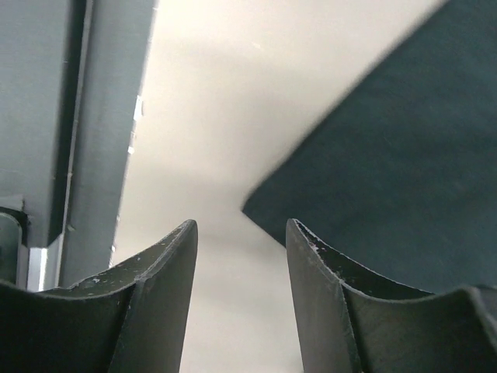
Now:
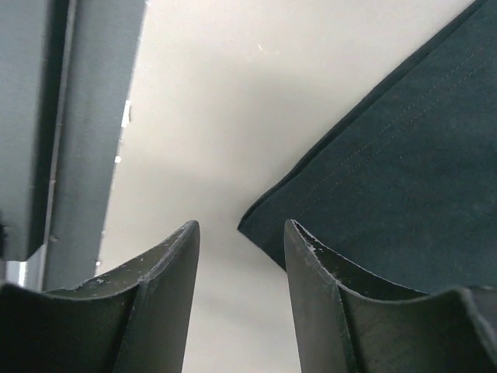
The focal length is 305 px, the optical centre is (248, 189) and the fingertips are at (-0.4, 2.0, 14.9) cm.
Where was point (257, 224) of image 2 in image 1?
[259, 206]
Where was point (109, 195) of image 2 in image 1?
[123, 184]
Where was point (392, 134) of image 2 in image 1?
[377, 119]
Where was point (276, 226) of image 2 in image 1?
[276, 209]
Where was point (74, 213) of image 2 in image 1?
[90, 203]
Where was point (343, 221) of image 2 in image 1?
[336, 201]
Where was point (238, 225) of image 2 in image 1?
[241, 207]
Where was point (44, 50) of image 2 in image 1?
[65, 53]
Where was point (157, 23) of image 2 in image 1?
[164, 26]
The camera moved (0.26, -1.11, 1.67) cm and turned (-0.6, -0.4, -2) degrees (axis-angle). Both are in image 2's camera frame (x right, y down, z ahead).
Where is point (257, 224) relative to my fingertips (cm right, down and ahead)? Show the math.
Match in image 1: (259, 206)
Lens distortion: small
With the camera's turn undone = (259, 206) rotated by (0.6, 0.4, 2) degrees = (261, 203)
Shift in y = 203 − 224 = -21 px
Pixels from centre = 203 − 189 = 14 px
Depth = (focal length × move down − pixels from centre × move ahead) ÷ shift = (305 × (-1.11) − 14 × 1.67) ÷ (-21) = (-338.55 − 23.38) ÷ (-21) = -361.93 ÷ (-21) = 17.2 cm
Right of the camera = (x − centre x) × depth ÷ focal length = (257 − 248) × 17.2 ÷ 305 = 0.5 cm
Down from the camera = (y − centre y) × depth ÷ focal length = (224 − 189) × 17.2 ÷ 305 = 2.0 cm
From the fingertips = (right, down, depth) − fingertips = (0.5, 2.0, 17.2) − (-0.4, 2.0, 14.9) = (0.9, 0.0, 2.3) cm
Is that point where the fingertips would close? maybe
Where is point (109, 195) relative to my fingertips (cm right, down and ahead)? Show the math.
Match in image 1: (123, 184)
Lens distortion: small
With the camera's turn undone = (123, 184) rotated by (0.6, 0.4, 2) degrees = (126, 177)
Shift in y = 177 − 195 = -18 px
Pixels from centre = 177 − 189 = -12 px
Depth = (focal length × move down − pixels from centre × move ahead) ÷ shift = (305 × (-1.11) − (-12) × 1.67) ÷ (-18) = (-338.55 − (-20.04)) ÷ (-18) = -318.51 ÷ (-18) = 17.7 cm
Right of the camera = (x − centre x) × depth ÷ focal length = (109 − 248) × 17.7 ÷ 305 = -8.1 cm
Down from the camera = (y − centre y) × depth ÷ focal length = (195 − 189) × 17.7 ÷ 305 = 0.3 cm
From the fingertips = (right, down, depth) − fingertips = (-8.1, 0.3, 17.7) − (-0.4, 2.0, 14.9) = (-7.7, -1.7, 2.8) cm
Is that point where the fingertips would close? no
